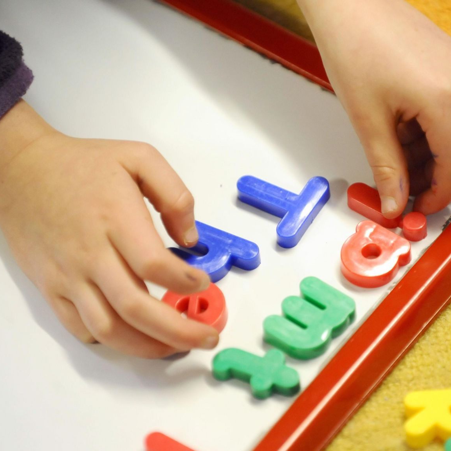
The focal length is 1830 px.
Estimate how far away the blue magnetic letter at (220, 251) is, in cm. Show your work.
Edge pixels: (195, 221), (257, 267)
Physical span: about 3.2 cm
Span in the image = sqrt((257 - 195)^2 + (267 - 221)^2) = 77 px
Distance from the camera = focal length * physical span / span in the image = 1830 * 3.2 / 77 = 76.1 cm
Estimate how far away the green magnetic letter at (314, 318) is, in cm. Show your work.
Edge pixels: (338, 289), (280, 349)
Physical span: about 3.3 cm
Span in the image = sqrt((338 - 280)^2 + (349 - 289)^2) = 83 px
Distance from the camera = focal length * physical span / span in the image = 1830 * 3.3 / 83 = 72.8 cm
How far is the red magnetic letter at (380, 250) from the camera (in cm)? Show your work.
Edge pixels: (340, 254), (411, 254)
Physical span: about 2.9 cm
Span in the image = 411 - 340 = 71 px
Distance from the camera = focal length * physical span / span in the image = 1830 * 2.9 / 71 = 74.7 cm
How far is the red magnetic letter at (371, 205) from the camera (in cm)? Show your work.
Edge pixels: (347, 190), (401, 220)
Physical span: about 2.6 cm
Span in the image = sqrt((401 - 347)^2 + (220 - 190)^2) = 62 px
Distance from the camera = focal length * physical span / span in the image = 1830 * 2.6 / 62 = 76.7 cm
